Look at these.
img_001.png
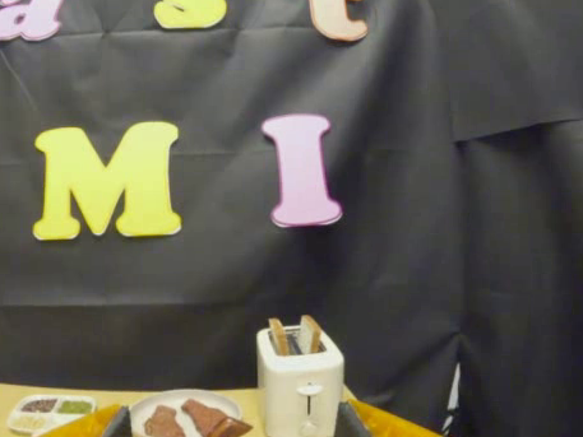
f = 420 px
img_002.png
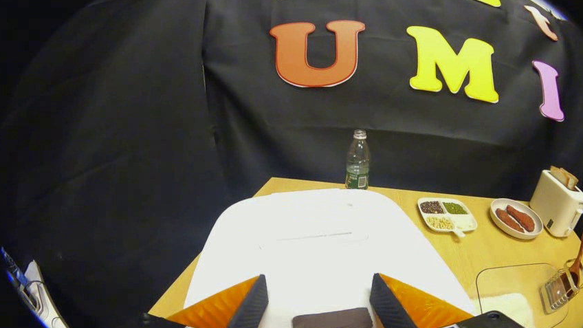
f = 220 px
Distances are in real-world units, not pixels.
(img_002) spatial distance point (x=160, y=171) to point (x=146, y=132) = 15.6 centimeters
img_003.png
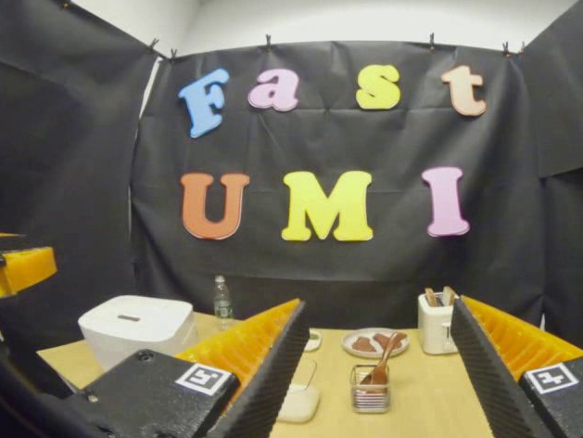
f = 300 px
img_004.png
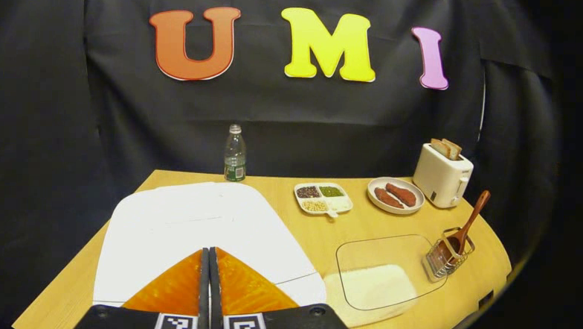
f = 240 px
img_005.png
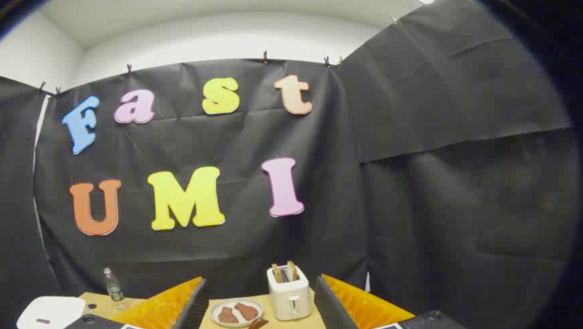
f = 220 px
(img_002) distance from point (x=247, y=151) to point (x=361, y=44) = 60.9 centimeters
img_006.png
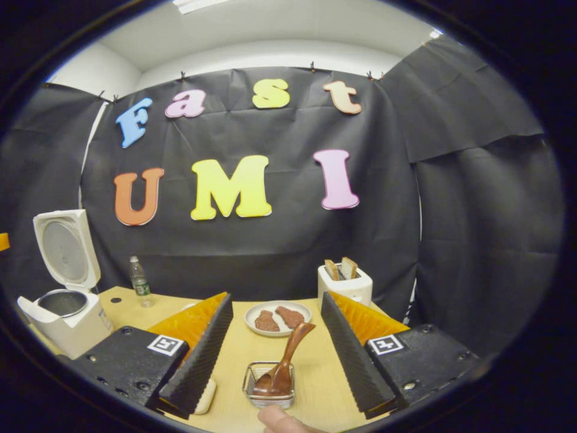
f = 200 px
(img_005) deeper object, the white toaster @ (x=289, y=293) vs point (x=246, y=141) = Point (x=246, y=141)
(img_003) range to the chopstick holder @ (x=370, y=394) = 46.9 centimeters
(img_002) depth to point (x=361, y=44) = 60.5 centimeters
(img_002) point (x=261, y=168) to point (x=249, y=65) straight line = 45.3 centimeters
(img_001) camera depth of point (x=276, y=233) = 92.0 centimeters
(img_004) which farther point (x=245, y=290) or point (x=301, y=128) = Point (x=301, y=128)
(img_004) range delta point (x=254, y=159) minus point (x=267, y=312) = 78.0 centimeters
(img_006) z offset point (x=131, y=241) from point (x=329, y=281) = 22.8 centimeters
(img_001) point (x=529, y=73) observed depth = 76.2 centimeters
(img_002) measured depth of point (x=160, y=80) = 57.3 centimeters
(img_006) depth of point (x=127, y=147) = 68.2 centimeters
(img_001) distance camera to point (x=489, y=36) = 85.7 centimeters
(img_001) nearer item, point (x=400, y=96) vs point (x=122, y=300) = Point (x=122, y=300)
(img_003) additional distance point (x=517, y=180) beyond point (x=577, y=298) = 28.2 centimeters
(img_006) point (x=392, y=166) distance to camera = 81.0 centimeters
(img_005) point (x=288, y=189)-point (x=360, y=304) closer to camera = Point (x=360, y=304)
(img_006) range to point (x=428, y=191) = 71.8 centimeters
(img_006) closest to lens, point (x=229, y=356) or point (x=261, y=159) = Point (x=229, y=356)
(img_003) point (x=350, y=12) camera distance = 145.6 centimeters
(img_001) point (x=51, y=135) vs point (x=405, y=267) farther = Point (x=405, y=267)
